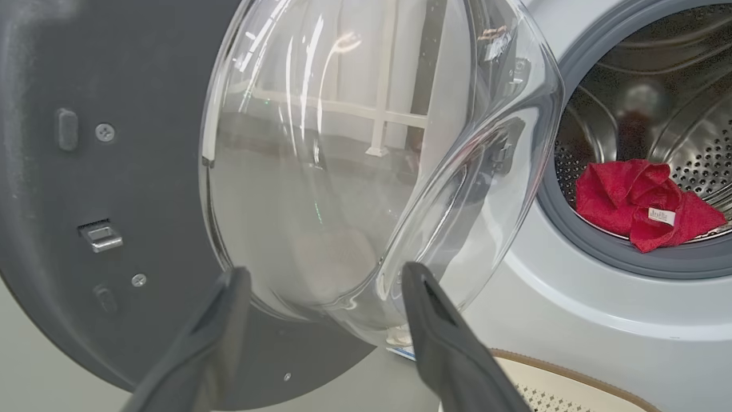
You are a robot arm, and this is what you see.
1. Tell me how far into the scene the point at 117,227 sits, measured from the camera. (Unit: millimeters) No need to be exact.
145
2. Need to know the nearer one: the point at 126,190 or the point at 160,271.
point at 126,190
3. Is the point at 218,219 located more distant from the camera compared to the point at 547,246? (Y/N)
N.
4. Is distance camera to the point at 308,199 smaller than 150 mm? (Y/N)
N.
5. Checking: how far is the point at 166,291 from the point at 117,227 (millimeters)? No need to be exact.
43
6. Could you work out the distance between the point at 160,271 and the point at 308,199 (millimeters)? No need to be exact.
77
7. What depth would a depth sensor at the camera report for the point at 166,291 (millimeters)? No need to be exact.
174
